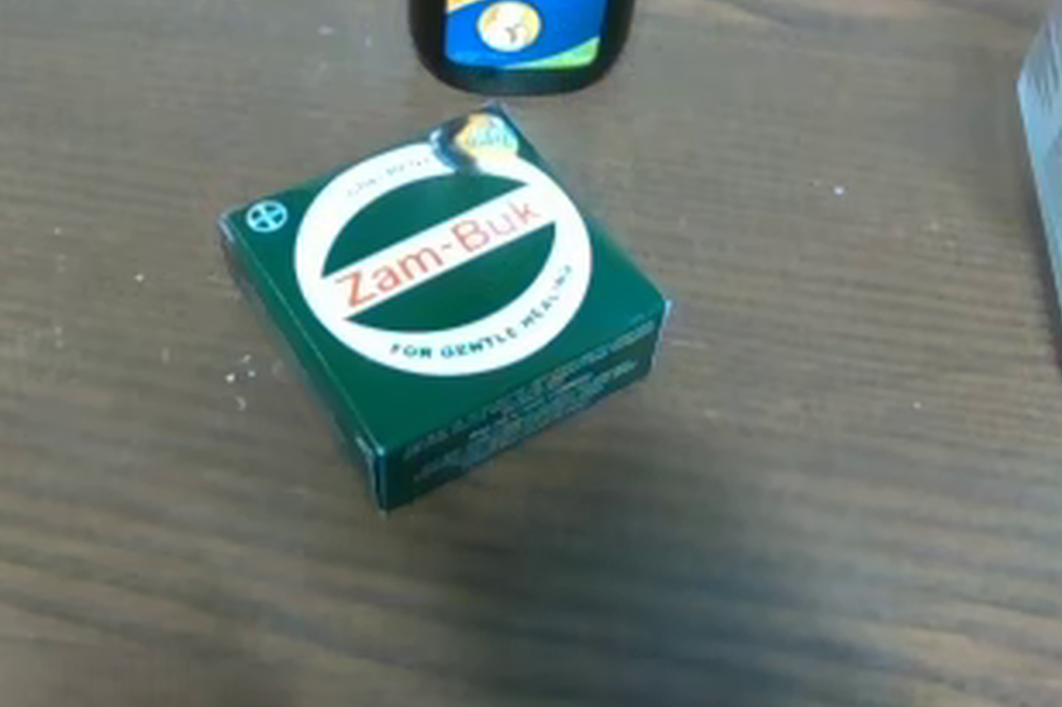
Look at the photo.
[request] I'm curious how wide the green Zam-Buk box is. (Unit: centimetres) Tell me briefly.
[reply] I'd say 6.3cm.
